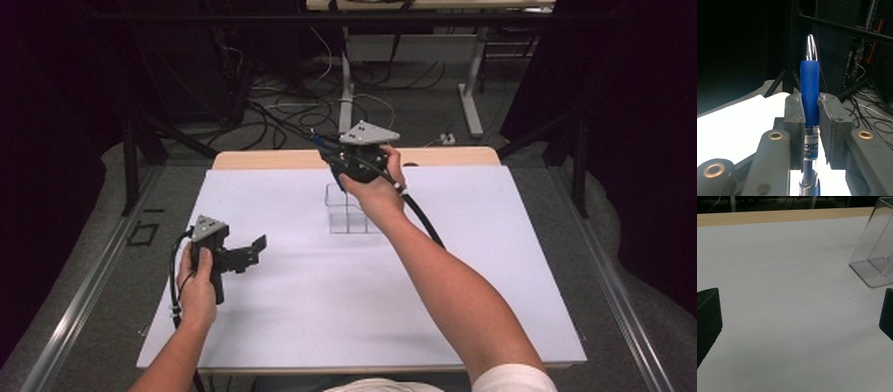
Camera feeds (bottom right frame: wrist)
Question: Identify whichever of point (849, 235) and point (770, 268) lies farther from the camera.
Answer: Point (849, 235)

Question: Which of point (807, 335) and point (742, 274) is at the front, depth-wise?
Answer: Point (807, 335)

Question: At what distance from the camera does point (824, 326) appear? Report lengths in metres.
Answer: Approx. 0.201 m

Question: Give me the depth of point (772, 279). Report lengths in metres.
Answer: Approx. 0.240 m

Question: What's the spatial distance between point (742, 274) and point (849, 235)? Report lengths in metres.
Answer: Approx. 0.231 m

